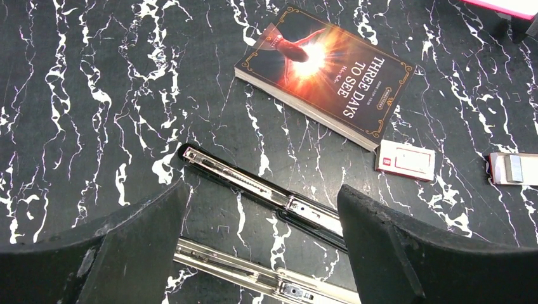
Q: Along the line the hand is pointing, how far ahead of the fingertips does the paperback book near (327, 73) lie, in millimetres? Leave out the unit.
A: 238
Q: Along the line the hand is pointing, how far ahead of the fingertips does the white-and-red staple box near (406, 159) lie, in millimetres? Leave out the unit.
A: 128
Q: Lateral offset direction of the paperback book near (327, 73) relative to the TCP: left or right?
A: right
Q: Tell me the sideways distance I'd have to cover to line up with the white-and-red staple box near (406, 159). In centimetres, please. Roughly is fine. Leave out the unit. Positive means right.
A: +18
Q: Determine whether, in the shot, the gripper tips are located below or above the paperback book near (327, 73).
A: below
